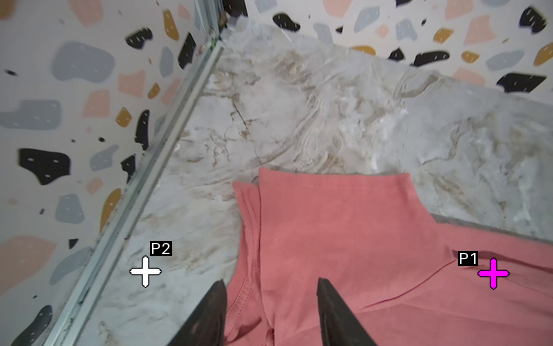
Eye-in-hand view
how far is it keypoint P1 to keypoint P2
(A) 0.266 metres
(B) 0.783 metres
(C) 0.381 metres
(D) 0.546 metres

(C) 0.381 metres

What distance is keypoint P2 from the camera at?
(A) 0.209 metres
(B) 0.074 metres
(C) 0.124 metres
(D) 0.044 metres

(A) 0.209 metres

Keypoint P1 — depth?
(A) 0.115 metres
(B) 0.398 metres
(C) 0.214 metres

(C) 0.214 metres

